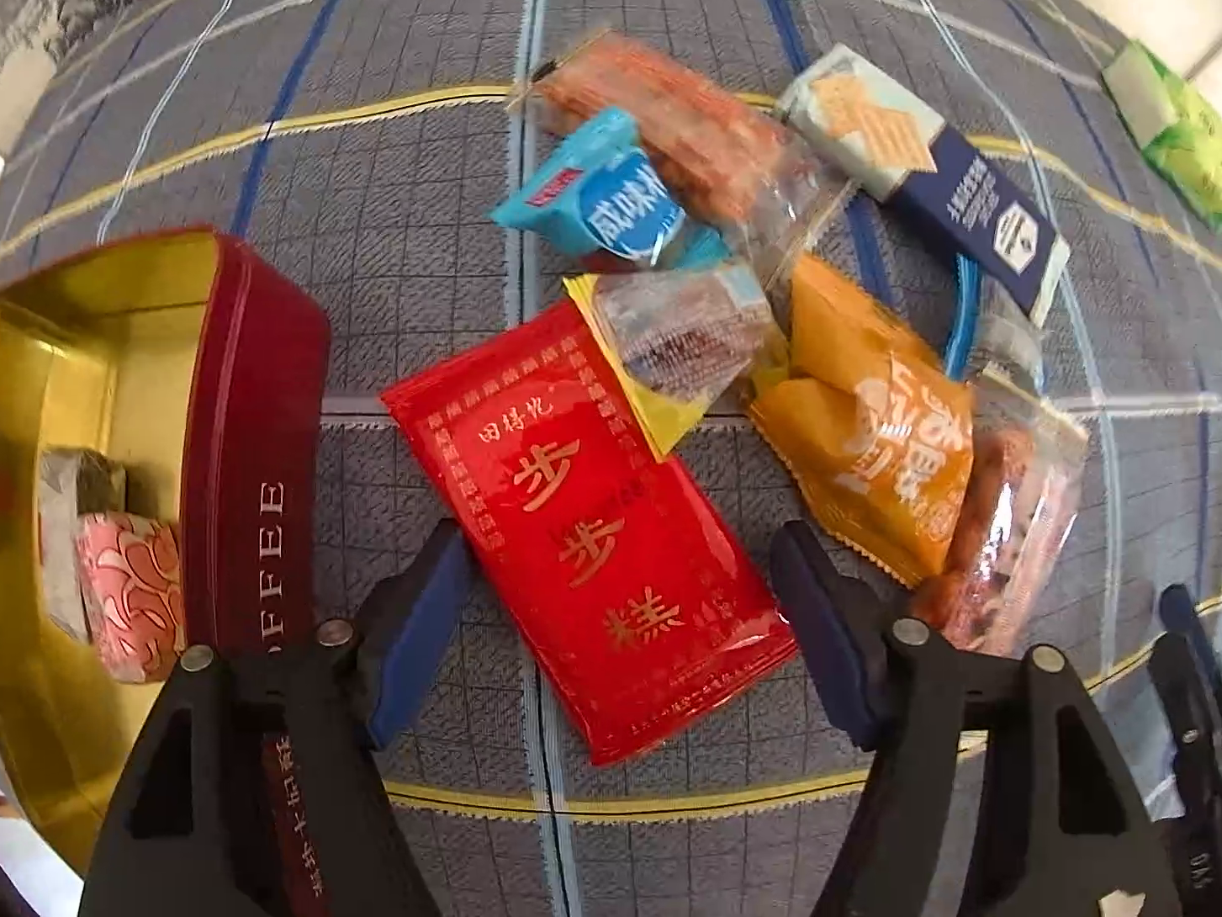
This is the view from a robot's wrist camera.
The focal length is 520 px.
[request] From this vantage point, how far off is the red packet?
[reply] 11.0 centimeters
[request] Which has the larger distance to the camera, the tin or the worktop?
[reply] The worktop
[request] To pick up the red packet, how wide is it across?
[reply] 5.1 centimeters
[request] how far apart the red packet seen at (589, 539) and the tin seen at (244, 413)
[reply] 8.3 centimeters
